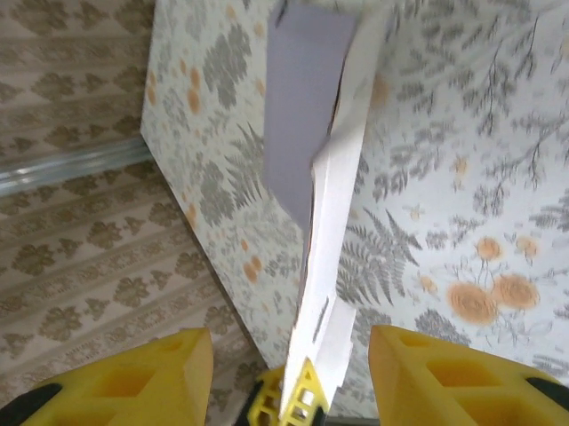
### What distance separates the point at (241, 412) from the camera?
The point at (241, 412) sits about 22.6 centimeters away.

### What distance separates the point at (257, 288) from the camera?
The point at (257, 288) sits about 61.5 centimeters away.

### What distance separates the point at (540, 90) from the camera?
The point at (540, 90) sits about 21.5 centimeters away.

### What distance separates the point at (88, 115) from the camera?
The point at (88, 115) sits about 70.7 centimeters away.

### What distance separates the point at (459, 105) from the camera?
The point at (459, 105) sits about 25.4 centimeters away.

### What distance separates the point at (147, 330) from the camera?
The point at (147, 330) sits about 71.2 centimeters away.

